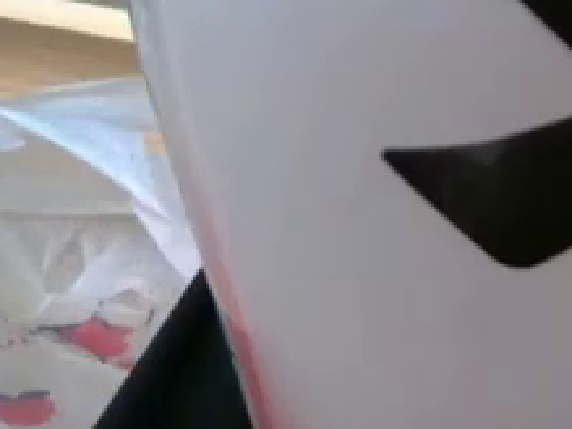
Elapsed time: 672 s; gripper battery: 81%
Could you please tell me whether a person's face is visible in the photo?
No, there isn't one.
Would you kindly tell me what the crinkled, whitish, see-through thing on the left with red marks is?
It looks like a plastic bag.
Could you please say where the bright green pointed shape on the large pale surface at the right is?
The pointed shape on that pale surface is actually black rather than green, and it sits toward the right edge of the photo.
Compare the depth of the spot at 45,241 and the spot at 523,119; which is closer to the camera?
spot at 523,119
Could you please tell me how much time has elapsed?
The elapsed time is 672 s.
